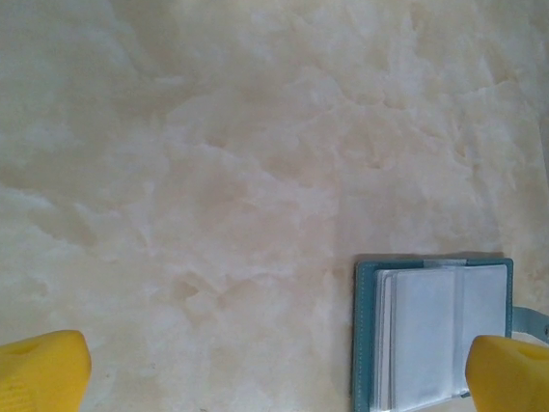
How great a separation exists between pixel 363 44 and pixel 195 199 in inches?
6.04

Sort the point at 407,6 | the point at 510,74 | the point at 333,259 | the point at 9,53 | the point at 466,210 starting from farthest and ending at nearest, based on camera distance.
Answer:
the point at 510,74 > the point at 466,210 > the point at 407,6 > the point at 333,259 > the point at 9,53

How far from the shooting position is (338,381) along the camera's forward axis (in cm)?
23.6

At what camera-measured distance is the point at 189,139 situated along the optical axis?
0.655ft

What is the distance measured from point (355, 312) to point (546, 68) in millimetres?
298

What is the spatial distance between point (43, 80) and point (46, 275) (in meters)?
0.088

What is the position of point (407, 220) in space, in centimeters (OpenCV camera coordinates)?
(9.4, 1.0, 26.6)

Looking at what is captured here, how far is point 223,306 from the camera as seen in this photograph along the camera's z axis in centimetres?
20.5

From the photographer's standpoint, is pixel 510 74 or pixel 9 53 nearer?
pixel 9 53

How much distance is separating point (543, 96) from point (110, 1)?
1.189 ft

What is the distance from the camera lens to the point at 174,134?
0.196 metres

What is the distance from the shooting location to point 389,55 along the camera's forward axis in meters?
0.263

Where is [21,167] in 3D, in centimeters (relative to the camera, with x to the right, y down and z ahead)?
(-11.1, -1.7, 16.6)

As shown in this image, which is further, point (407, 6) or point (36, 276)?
point (407, 6)

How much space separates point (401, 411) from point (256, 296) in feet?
0.422

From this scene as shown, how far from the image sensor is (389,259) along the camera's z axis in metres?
0.257

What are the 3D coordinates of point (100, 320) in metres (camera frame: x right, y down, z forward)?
(-0.082, 0.054, 0.178)

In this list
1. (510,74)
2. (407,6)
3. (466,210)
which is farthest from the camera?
(510,74)

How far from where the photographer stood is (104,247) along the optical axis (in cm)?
18.0

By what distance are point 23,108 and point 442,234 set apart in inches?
10.63

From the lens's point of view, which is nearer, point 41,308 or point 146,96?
point 41,308

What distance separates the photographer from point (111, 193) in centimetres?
18.2

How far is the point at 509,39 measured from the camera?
324 mm
